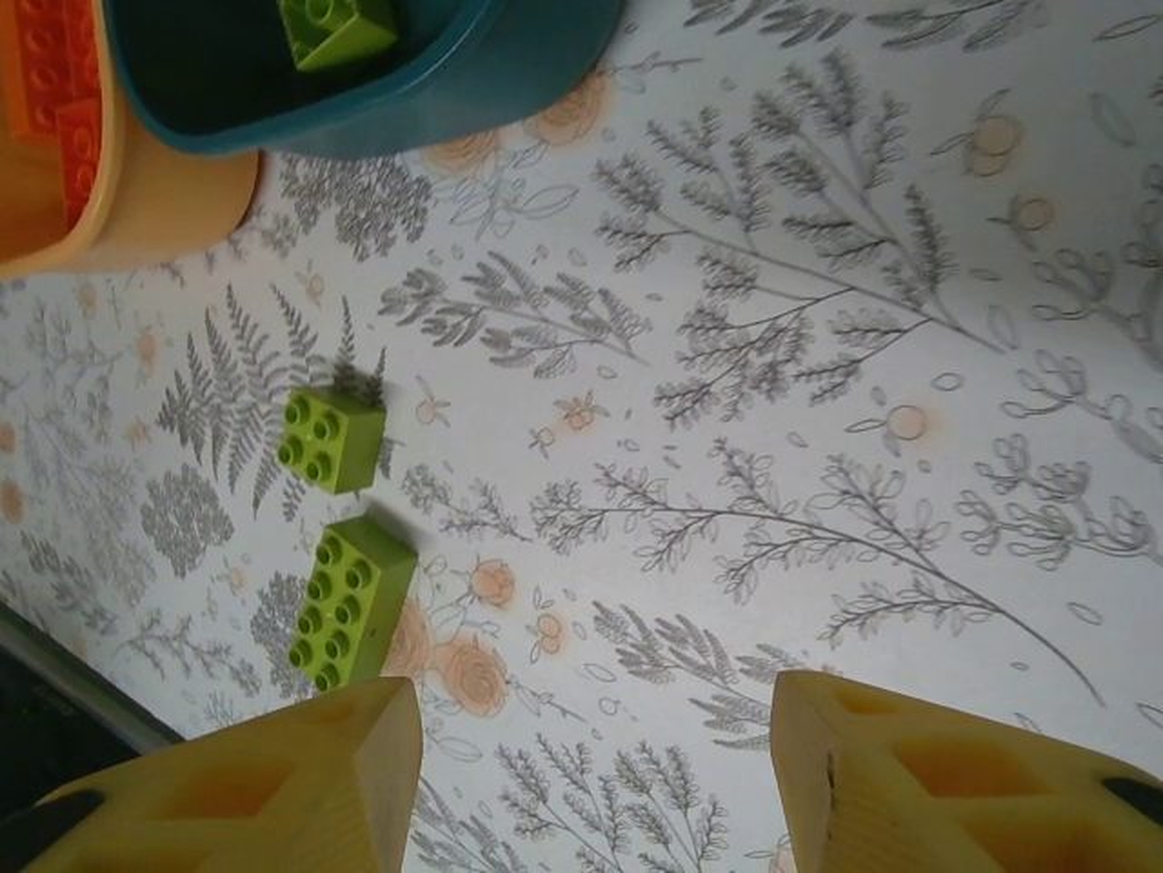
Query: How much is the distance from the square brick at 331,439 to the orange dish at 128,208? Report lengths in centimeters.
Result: It comes to 10.5 centimeters.
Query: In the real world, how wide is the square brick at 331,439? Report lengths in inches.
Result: Somewhere near 1.5 inches.
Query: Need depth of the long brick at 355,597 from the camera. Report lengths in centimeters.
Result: Roughly 25.9 centimeters.
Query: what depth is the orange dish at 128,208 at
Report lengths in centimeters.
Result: Roughly 24.4 centimeters from the viewpoint.
